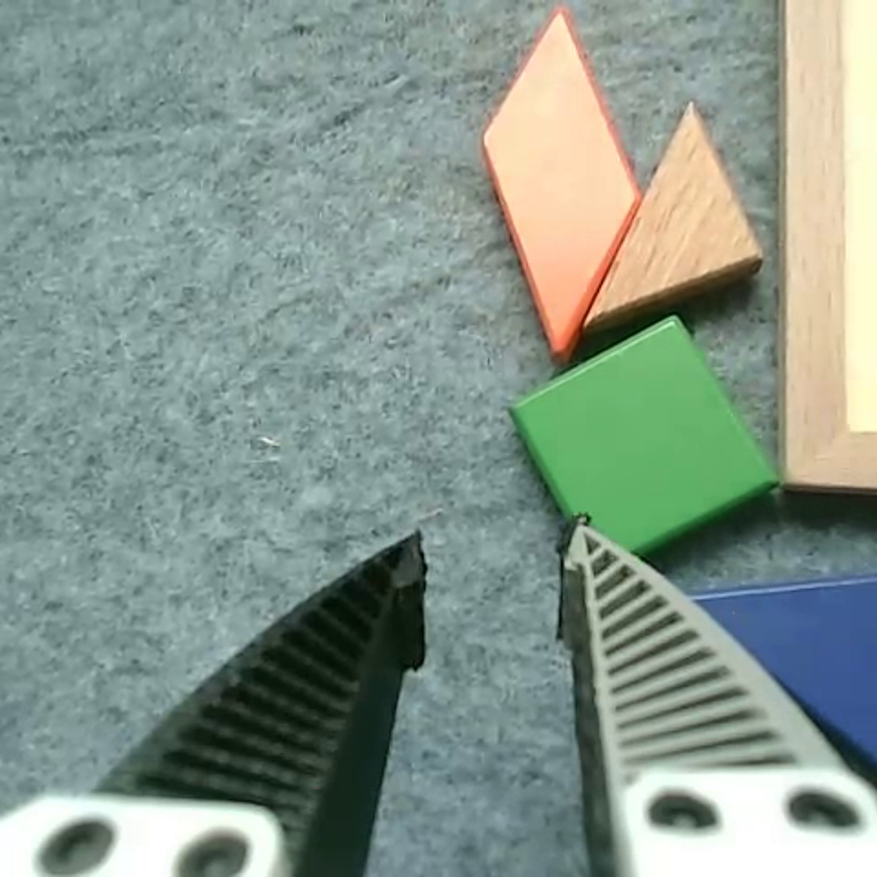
Q1. Which of the wooden triangle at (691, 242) or the green square would a wiper moving upward from the image's bottom border reach sooner?
A1. the green square

Q2. Is the wooden triangle's pixel x-coordinate greater than half the image width?
A2. yes

